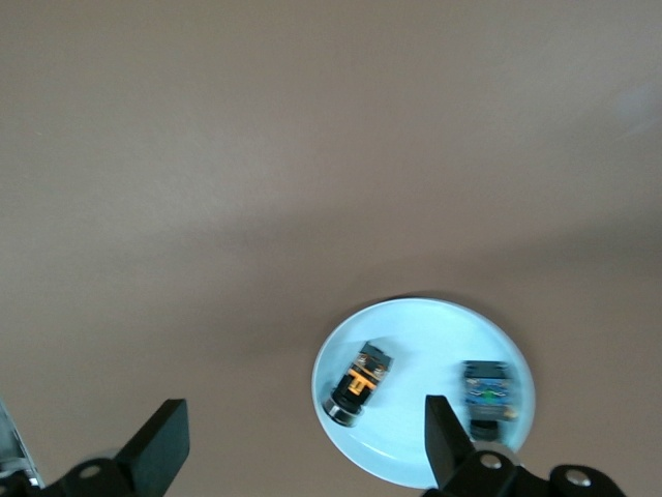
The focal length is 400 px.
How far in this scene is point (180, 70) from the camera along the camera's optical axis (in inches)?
13.27

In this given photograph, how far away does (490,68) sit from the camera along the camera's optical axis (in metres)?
0.289

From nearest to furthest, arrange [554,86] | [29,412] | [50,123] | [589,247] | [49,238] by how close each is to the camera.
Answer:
[554,86] → [589,247] → [50,123] → [49,238] → [29,412]

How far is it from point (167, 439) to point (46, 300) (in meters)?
0.394

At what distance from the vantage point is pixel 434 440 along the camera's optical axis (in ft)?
0.434

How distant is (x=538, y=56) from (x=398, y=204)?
143 millimetres

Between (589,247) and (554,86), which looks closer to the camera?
(554,86)

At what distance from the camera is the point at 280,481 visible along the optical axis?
0.421m

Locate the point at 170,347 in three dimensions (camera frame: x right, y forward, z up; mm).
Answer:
(-168, 409, -97)

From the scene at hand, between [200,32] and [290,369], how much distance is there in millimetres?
306

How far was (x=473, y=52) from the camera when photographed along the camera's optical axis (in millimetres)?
289

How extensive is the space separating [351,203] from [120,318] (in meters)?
0.272

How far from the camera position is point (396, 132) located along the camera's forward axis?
313 mm

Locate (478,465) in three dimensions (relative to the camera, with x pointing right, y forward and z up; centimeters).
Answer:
(3.7, 10.2, -5.5)

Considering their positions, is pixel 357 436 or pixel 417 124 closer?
pixel 417 124

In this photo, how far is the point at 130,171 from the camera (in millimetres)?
370

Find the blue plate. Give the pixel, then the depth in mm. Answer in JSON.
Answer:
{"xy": [424, 342], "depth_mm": 346}

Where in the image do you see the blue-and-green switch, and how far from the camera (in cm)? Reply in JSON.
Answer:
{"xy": [488, 391], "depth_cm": 31.8}

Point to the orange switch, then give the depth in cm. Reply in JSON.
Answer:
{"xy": [357, 384], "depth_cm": 32.7}

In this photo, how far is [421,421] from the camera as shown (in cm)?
36.6
